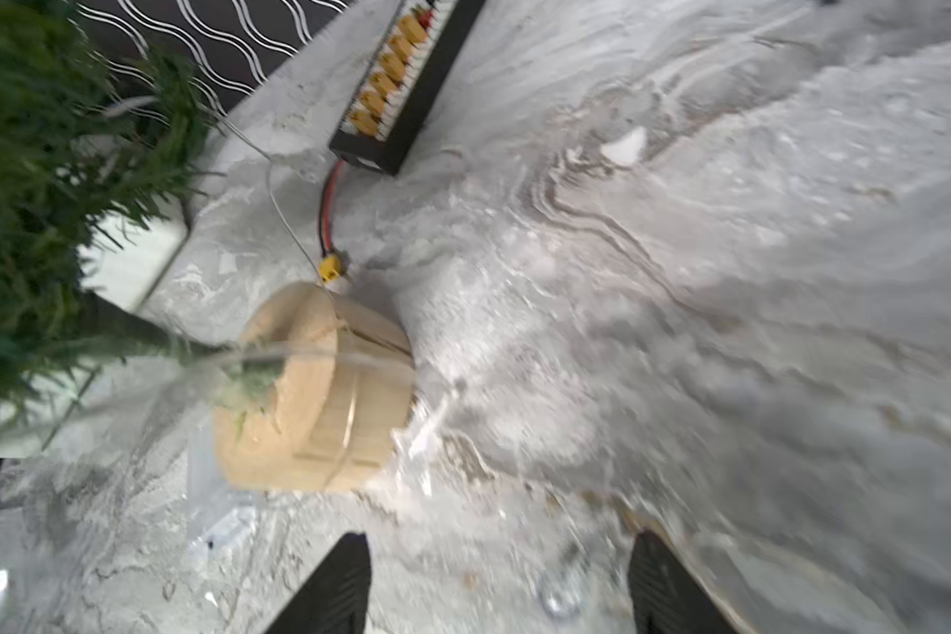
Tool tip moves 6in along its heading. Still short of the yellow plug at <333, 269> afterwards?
yes
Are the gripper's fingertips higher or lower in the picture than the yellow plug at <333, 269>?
lower
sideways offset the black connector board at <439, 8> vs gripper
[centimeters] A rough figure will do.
left by 5cm
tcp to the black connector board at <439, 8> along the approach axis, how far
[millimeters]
299mm
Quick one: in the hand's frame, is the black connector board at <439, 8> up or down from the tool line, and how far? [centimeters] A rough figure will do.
up by 12cm
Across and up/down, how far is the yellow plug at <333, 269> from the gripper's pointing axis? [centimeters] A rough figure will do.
left by 12cm; down by 2cm
